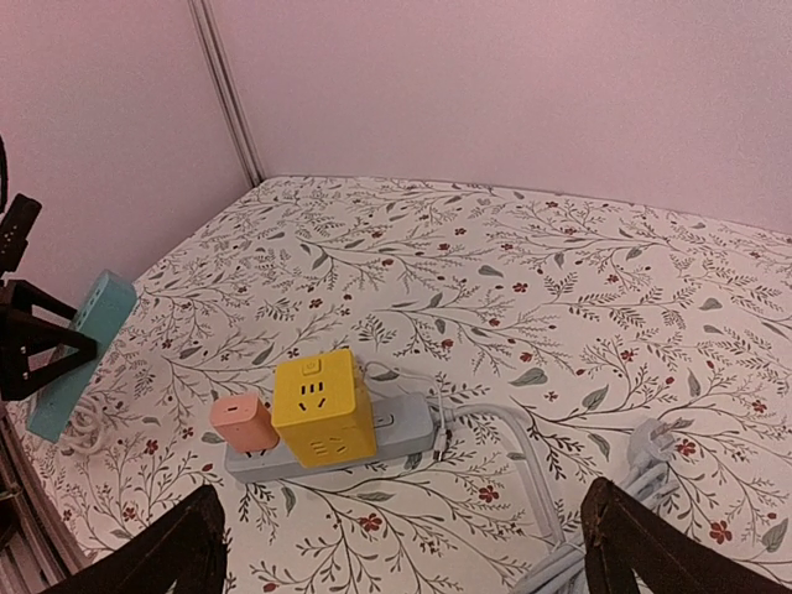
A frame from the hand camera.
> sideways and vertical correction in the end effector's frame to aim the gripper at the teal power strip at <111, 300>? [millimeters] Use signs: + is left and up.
[229, -37]
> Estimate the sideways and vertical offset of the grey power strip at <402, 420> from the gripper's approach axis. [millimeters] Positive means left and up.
[-4, -132]
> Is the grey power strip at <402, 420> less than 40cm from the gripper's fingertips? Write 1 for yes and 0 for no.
1
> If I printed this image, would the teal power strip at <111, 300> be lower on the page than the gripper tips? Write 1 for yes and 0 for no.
0
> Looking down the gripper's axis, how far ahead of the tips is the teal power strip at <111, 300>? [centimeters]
19.7
